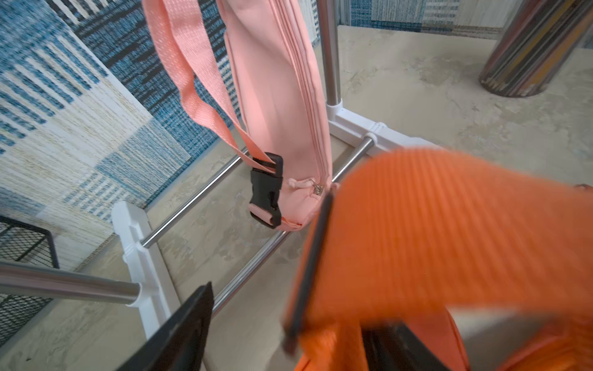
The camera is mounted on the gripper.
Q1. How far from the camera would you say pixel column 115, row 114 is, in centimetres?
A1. Maybe 35.0 cm.

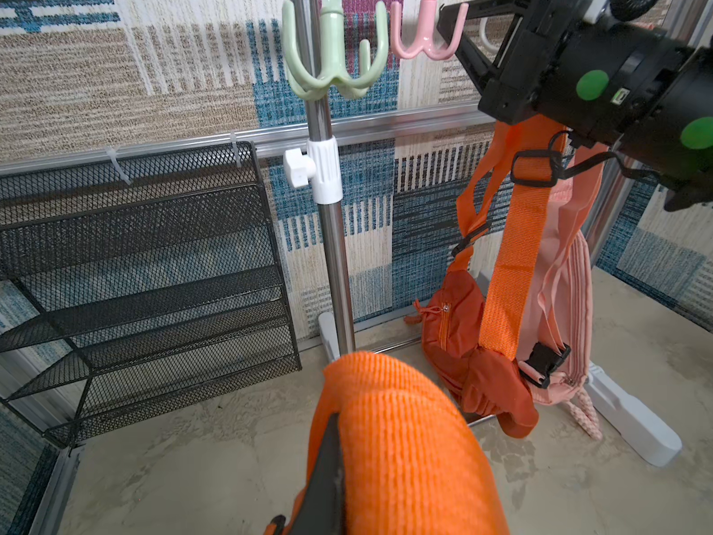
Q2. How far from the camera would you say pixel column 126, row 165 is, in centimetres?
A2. Maybe 33.6 cm.

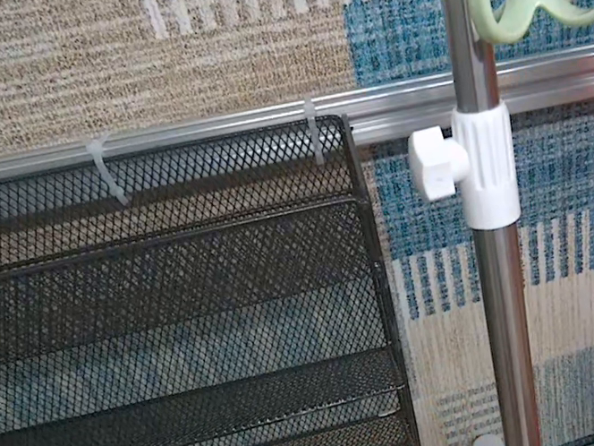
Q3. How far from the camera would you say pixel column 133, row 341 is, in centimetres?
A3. Maybe 51.7 cm.

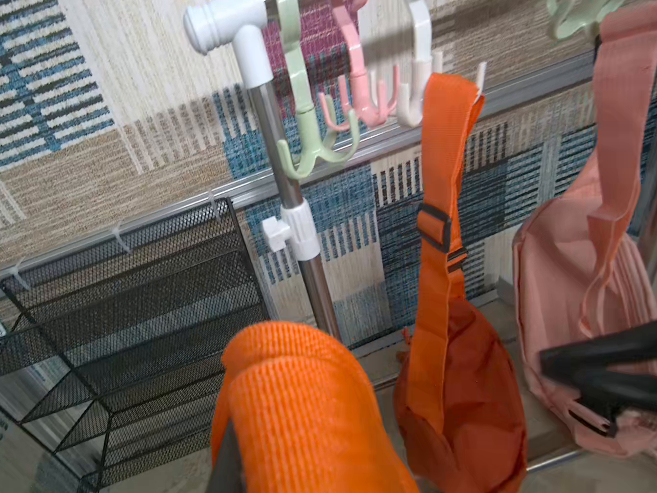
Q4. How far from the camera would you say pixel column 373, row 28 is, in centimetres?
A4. Maybe 43.8 cm.

